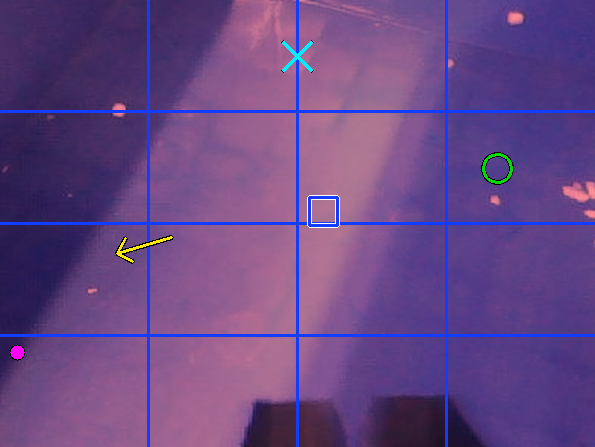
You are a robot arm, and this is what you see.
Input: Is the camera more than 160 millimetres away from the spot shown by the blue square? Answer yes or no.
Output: Yes
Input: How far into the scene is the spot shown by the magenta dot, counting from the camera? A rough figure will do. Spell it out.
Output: Three hundred thirty-six millimetres
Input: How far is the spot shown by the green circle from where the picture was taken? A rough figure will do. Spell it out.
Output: Three hundred ninety-one millimetres
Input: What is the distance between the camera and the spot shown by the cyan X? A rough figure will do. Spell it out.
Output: Four hundred forty millimetres
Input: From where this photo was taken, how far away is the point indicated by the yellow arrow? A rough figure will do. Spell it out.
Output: Three hundred sixty-five millimetres
